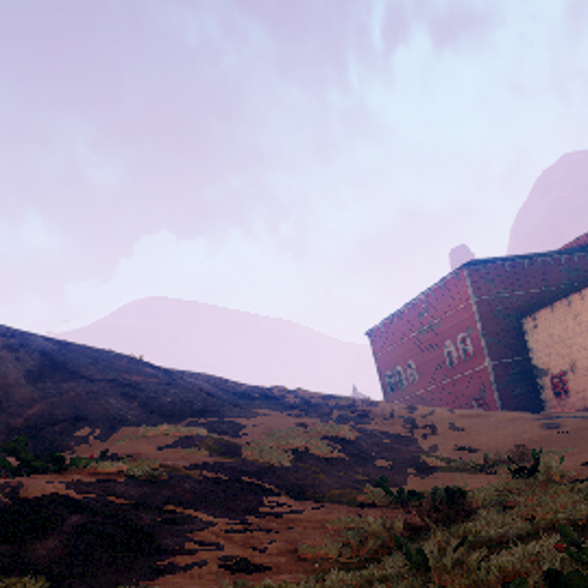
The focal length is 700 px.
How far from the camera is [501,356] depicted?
40828 millimetres

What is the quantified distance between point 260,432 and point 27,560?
14.0m

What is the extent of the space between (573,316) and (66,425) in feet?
88.0

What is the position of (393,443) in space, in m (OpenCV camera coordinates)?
(2.82, 4.30, 19.52)

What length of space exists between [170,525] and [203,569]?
1311mm

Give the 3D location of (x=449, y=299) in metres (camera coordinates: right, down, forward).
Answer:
(9.91, 0.44, 43.92)

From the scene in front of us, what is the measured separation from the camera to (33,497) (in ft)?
24.5

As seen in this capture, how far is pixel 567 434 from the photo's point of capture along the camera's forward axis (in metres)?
20.1

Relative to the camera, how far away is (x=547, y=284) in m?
43.3

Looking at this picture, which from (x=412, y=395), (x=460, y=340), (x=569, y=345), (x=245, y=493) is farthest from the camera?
(x=412, y=395)

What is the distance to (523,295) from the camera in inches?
1676

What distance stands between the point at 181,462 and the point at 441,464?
321 inches

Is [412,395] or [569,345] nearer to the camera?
[569,345]

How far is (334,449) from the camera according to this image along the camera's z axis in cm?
1680

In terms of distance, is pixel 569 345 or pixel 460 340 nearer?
pixel 569 345

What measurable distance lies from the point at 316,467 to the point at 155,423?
251 inches

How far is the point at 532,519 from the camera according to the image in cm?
692

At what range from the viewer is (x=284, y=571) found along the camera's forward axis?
643 centimetres

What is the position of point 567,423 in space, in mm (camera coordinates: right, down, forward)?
(9265, 4345, 22178)

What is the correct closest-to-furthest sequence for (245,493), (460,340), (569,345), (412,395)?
(245,493) < (569,345) < (460,340) < (412,395)

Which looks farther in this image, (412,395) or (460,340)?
(412,395)

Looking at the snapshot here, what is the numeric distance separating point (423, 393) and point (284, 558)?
42.8 m

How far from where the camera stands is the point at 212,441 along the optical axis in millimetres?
15243
